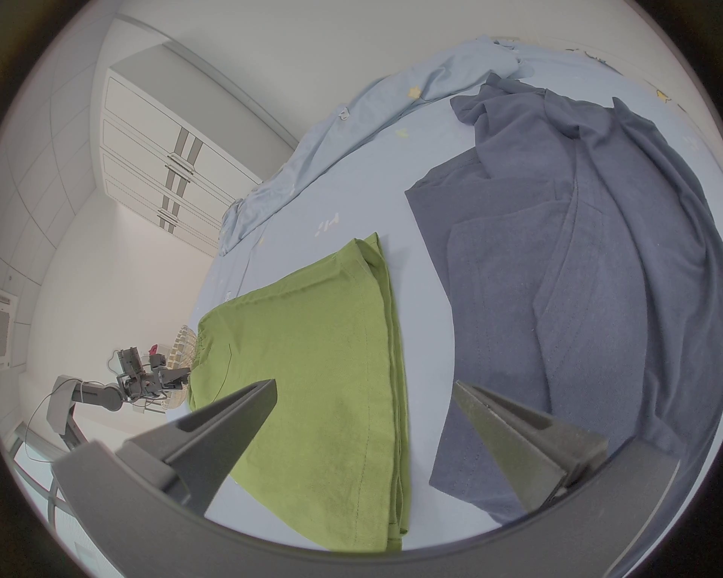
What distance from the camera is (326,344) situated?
183 millimetres

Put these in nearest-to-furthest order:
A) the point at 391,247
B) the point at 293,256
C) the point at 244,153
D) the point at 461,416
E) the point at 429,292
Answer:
the point at 461,416 → the point at 429,292 → the point at 391,247 → the point at 293,256 → the point at 244,153

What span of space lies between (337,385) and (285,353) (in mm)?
88

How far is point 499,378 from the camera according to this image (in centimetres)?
9.2

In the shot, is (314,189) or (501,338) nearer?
(501,338)

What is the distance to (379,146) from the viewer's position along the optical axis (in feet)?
1.086

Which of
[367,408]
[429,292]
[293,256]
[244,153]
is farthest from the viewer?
[244,153]

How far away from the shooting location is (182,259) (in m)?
2.082

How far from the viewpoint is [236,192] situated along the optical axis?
45.49 inches

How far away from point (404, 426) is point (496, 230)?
0.156m

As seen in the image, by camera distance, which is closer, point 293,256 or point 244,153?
point 293,256

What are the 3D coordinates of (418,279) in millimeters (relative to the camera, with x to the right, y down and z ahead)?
(49, -9, 163)

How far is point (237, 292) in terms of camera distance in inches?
17.77

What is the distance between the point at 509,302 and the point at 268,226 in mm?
606

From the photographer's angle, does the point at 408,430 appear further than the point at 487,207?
No

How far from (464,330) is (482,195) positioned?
0.385 ft

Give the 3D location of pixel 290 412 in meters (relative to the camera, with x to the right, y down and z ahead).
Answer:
(-0.071, 0.123, 0.168)

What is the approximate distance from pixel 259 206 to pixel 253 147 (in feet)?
2.713

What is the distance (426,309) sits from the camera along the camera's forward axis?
0.483 feet

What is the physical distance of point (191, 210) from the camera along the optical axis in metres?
1.306

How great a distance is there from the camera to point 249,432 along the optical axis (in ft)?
0.198

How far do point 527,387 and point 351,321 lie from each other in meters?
0.141

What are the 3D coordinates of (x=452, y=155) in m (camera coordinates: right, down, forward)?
(0.114, -0.167, 0.202)
